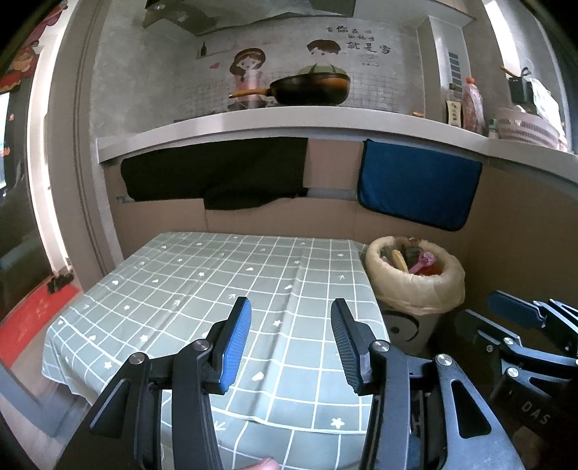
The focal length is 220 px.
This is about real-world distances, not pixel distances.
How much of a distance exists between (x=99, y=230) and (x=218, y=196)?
22.19 inches

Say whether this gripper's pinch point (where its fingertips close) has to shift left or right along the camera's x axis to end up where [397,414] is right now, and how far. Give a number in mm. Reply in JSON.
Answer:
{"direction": "right", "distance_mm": 30}

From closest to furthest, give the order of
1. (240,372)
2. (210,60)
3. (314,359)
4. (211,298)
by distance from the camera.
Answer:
(240,372), (314,359), (211,298), (210,60)

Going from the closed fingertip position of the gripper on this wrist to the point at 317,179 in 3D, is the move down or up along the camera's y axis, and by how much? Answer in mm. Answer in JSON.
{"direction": "up", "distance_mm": 197}

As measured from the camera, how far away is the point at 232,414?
176 mm

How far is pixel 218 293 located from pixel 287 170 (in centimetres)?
32.9

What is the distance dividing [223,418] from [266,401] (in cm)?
5.1

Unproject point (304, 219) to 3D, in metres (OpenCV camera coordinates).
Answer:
(0.040, -0.065, 0.594)

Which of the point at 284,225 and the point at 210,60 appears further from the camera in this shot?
the point at 210,60

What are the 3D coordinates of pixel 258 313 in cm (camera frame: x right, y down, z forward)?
(-4.8, 10.9, 33.5)

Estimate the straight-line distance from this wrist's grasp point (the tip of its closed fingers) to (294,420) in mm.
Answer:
150

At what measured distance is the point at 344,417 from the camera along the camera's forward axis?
174mm

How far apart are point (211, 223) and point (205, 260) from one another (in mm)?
190

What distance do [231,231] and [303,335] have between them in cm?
43.1

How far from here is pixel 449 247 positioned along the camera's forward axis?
0.549 m

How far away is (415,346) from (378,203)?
14.79 inches

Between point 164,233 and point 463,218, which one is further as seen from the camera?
point 164,233

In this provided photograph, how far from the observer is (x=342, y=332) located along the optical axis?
3.62 inches

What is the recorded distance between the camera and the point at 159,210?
655 mm

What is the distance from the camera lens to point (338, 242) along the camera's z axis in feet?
1.907

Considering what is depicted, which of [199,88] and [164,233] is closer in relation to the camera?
[164,233]

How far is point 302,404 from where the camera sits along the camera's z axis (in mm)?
193

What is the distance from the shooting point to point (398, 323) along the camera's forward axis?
0.413 meters

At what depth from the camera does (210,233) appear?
65.6 cm

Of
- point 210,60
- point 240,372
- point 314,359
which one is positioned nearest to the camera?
point 240,372

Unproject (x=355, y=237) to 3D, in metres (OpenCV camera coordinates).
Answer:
(0.179, -0.017, 0.591)

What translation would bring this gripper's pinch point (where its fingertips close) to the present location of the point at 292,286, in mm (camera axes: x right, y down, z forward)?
(5, 42, 274)
